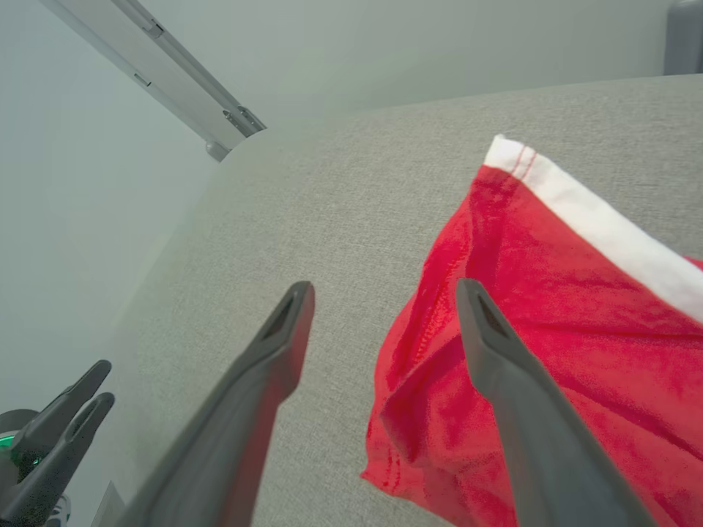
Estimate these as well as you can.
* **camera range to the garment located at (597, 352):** 173 millimetres.
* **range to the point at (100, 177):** 756 millimetres.
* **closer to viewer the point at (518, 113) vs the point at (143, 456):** The point at (518, 113).
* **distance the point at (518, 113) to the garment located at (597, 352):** 196 millimetres.
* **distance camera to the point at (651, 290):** 168 millimetres.
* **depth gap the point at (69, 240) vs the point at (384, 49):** 100 millimetres.
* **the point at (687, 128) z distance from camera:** 198 millimetres.
